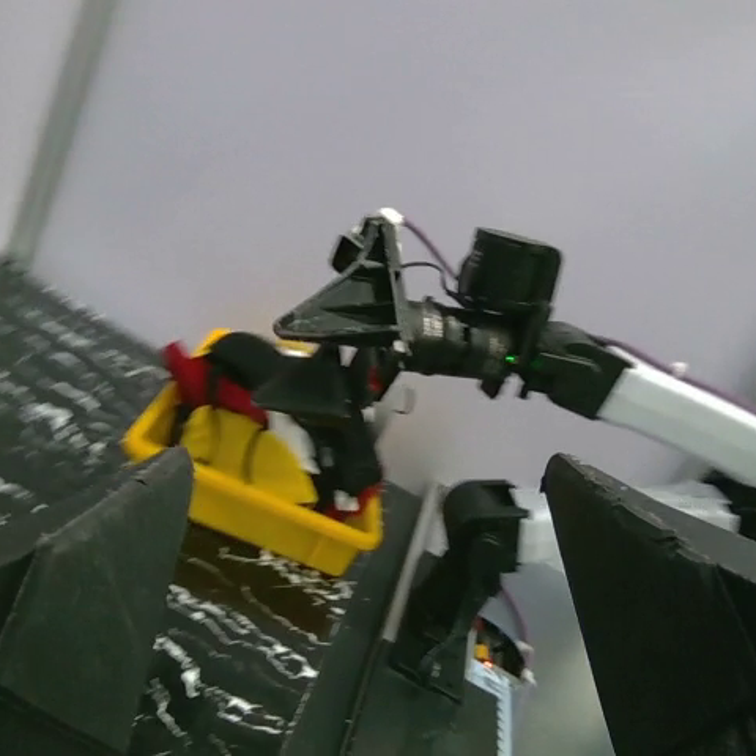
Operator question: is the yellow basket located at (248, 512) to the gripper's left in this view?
yes
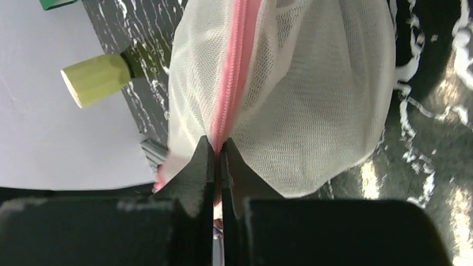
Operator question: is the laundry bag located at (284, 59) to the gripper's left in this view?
no
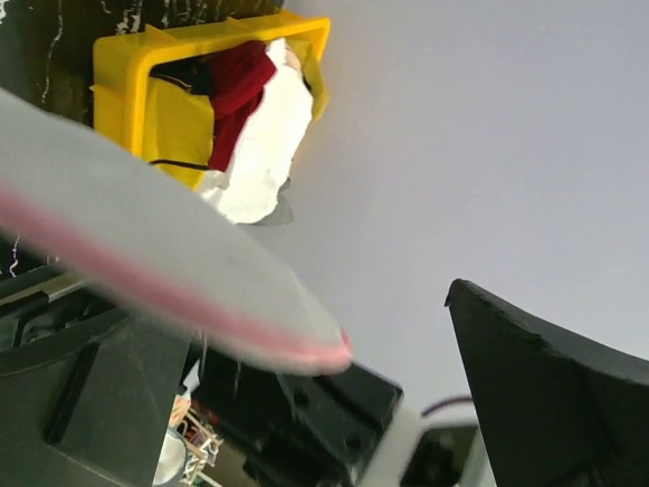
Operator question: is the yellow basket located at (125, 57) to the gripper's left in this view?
yes
